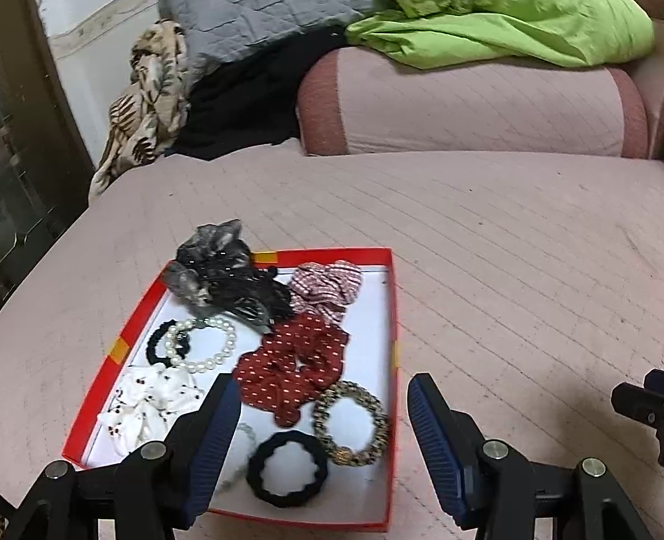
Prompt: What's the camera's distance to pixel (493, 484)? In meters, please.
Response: 0.060 meters, roughly.

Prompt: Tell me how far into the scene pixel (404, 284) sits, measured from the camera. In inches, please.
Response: Looks like 13.8 inches.

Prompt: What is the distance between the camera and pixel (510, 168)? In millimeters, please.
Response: 522 millimeters, roughly.

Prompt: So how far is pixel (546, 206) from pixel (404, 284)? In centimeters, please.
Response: Roughly 26.0 centimeters.

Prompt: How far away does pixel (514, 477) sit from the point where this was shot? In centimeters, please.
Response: I'd say 5.9 centimeters.

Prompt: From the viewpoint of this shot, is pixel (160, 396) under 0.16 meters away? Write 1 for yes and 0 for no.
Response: 0

